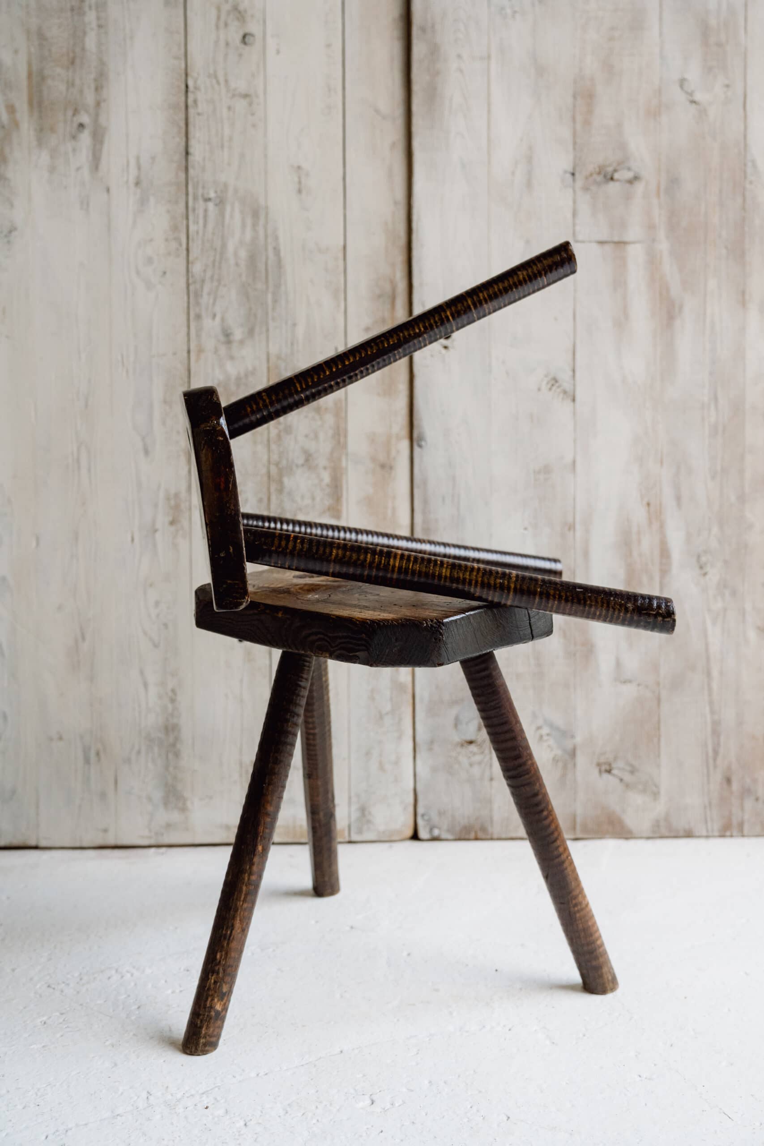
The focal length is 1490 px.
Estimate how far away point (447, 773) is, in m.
2.098
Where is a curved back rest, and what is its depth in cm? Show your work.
Position in the image: (218, 496)
Edges: (202, 386), (234, 609)
Size in the image = √((234 − 202)² + (609 − 386)²) = 225 px
True size ≈ 20.5 cm
Distance from the camera = focal length × true size ÷ size in the image = 1490 × 20.5 ÷ 225 = 135.8 cm
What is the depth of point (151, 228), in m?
2.013
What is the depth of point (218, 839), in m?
2.092
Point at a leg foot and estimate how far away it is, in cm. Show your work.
Position in the image: (249, 852)
Edges: (197, 1051), (300, 656)
Size in the image = √((300 − 197)² + (1051 − 656)²) = 408 px
True size ≈ 41.2 cm
Distance from the camera = focal length × true size ÷ size in the image = 1490 × 41.2 ÷ 408 = 150.5 cm
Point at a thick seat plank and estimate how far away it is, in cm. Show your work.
Position in the image: (368, 620)
Edges: (196, 606), (547, 634)
Size in the image = √((547 − 196)² + (634 − 606)²) = 352 px
True size ≈ 34.9 cm
Distance from the camera = focal length × true size ÷ size in the image = 1490 × 34.9 ÷ 352 = 147.7 cm
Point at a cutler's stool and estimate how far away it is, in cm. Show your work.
Position in the image: (378, 633)
Edges: (206, 1051), (384, 335)
Size in the image = √((384 − 206)² + (1051 − 335)²) = 738 px
True size ≈ 74.4 cm
Distance from the camera = focal length × true size ÷ size in the image = 1490 × 74.4 ÷ 738 = 150.2 cm
